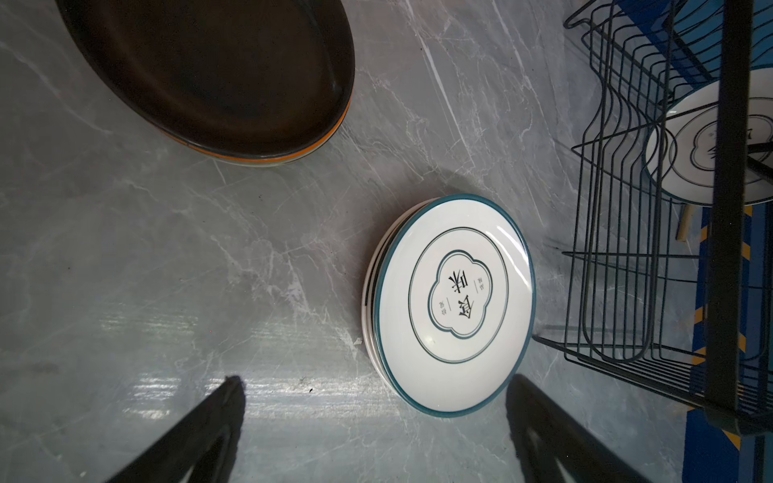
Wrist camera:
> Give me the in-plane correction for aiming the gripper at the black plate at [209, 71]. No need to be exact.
left 10 cm, up 10 cm
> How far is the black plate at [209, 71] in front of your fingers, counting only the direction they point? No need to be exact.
13 cm
